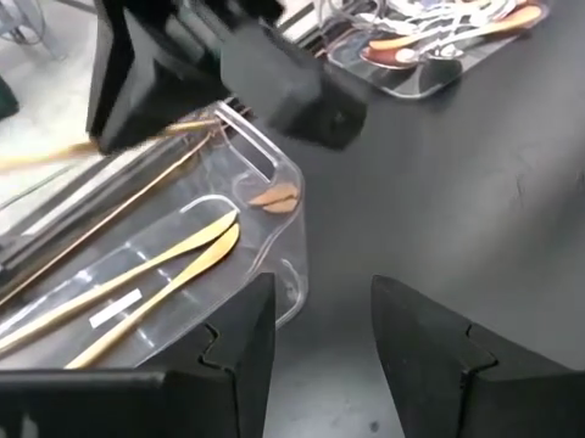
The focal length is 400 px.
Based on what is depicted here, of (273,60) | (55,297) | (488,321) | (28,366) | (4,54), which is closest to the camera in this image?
(273,60)

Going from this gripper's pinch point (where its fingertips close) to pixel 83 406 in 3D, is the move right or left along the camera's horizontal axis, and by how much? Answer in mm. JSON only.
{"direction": "left", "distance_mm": 28}

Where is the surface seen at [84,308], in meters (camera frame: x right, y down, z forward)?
(-0.162, 0.070, 0.303)

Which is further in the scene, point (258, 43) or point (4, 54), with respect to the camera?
point (4, 54)

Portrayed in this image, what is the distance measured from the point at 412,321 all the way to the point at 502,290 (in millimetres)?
216

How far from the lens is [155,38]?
0.496 feet

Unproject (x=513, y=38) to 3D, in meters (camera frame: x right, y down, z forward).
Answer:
(0.239, -0.196, 0.428)

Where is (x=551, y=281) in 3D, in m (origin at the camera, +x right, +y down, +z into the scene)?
(0.168, 0.041, 0.257)

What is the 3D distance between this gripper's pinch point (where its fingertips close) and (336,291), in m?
0.17

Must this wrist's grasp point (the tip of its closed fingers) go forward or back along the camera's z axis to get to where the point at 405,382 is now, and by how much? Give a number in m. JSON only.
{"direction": "back", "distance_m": 0.027}

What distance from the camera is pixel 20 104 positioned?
2.25 m

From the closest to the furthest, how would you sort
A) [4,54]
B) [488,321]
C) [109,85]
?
[109,85]
[488,321]
[4,54]

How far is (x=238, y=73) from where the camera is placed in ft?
0.39

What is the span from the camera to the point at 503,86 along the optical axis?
0.38 metres

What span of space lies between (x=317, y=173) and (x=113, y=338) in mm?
211

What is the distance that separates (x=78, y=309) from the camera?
301 millimetres

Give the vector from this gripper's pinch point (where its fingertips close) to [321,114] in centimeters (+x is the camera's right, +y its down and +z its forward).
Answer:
(0.0, -5.1, 0.8)

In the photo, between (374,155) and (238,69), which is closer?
(238,69)

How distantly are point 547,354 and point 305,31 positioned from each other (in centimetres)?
41.6

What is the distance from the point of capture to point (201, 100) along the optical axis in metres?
0.18

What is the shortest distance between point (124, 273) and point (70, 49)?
2883 mm

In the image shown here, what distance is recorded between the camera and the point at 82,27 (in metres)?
2.77

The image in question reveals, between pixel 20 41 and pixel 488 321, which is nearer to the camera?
pixel 488 321

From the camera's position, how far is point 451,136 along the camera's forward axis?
35.3 cm

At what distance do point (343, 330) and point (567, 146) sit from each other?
0.795 ft

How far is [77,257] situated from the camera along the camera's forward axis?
0.34 m

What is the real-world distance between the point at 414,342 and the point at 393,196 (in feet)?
0.84
